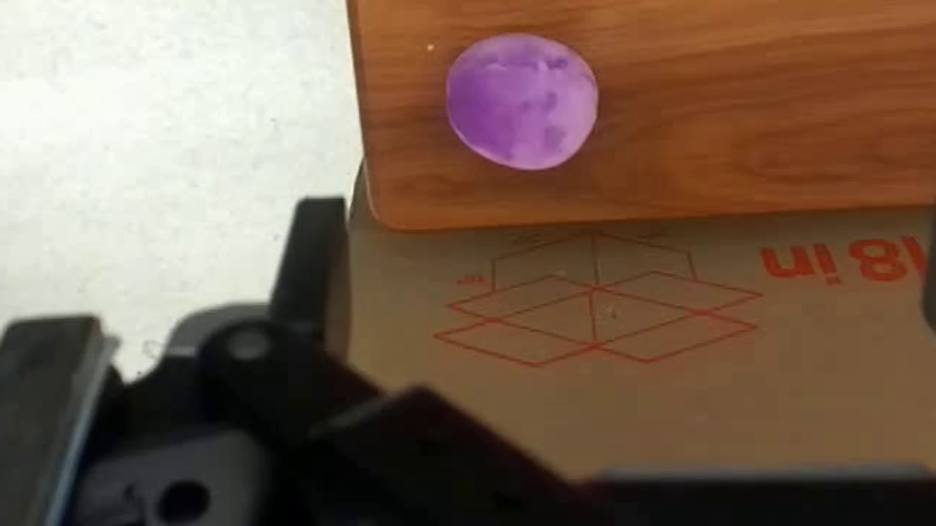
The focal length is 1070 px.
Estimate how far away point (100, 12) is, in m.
1.310
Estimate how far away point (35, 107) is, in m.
1.359
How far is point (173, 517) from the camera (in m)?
0.112
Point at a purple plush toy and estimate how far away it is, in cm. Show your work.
Position in the image: (519, 82)
Opposite edges: (447, 102), (596, 102)
Apparent size = 596 − 447 = 149 px
Real size ≈ 6.6 cm
Depth = focal length × real size / apparent size = 1070 × 6.6 / 149 = 47.4 cm
